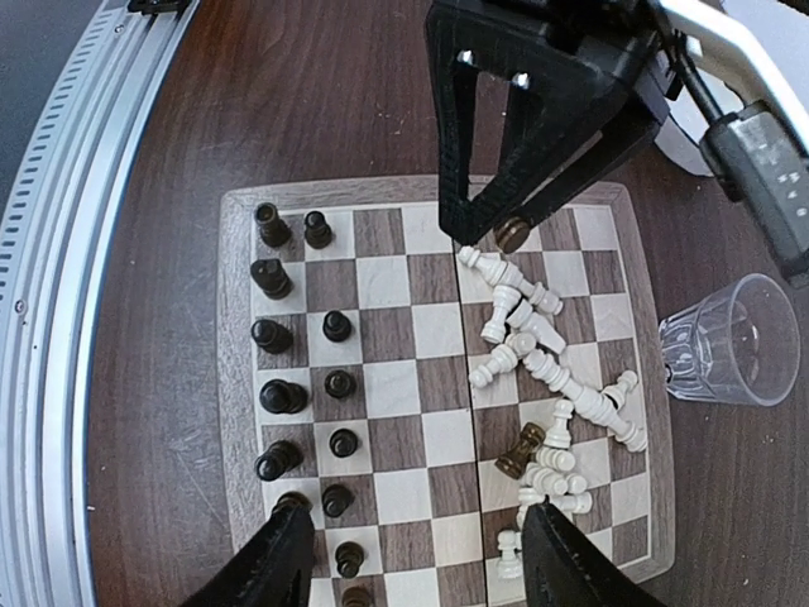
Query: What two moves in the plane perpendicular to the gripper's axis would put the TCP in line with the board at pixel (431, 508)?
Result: 1.0 centimeters to the right and 10.8 centimeters down
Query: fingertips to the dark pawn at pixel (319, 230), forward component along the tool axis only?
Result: 16.1 centimeters
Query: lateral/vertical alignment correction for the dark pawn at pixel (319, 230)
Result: 5.2 centimeters to the left and 3.0 centimeters up
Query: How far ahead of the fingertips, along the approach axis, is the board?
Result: 9.2 centimeters
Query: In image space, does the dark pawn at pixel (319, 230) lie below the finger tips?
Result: no
